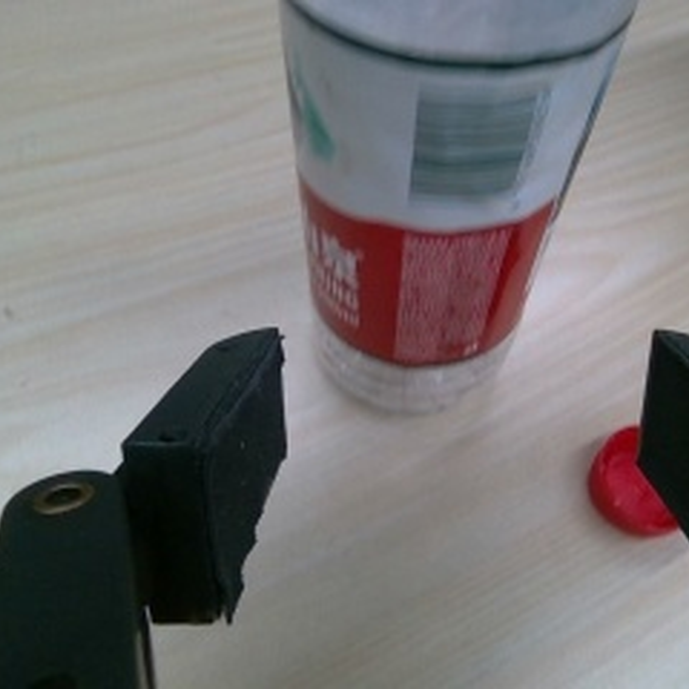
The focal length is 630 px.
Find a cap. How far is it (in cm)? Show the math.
Pixel: (624, 486)
Edges: (605, 440), (642, 536)
Span in pixels = sqrt((642 - 605)^2 + (536 - 440)^2) = 103 px
Actual span ≈ 2.9 cm
Depth = focal length * actual span / span in pixels = 630 * 2.9 / 103 = 17.7 cm
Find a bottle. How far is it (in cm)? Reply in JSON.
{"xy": [437, 216], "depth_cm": 12.0}
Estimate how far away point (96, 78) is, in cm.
27.0
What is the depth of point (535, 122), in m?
0.105
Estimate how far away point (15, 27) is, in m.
0.284
